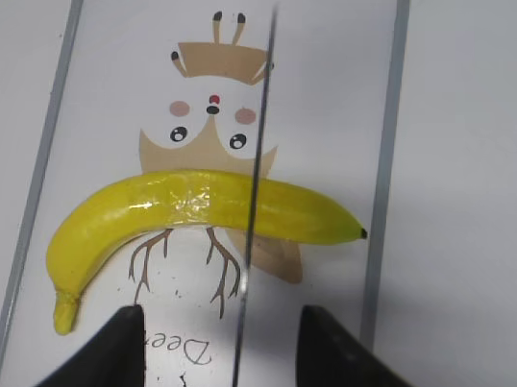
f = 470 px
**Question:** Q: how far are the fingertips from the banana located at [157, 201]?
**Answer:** It measures 14.5 centimeters.

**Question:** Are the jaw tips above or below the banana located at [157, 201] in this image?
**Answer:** In the image, the jaw tips are below the banana located at [157, 201].

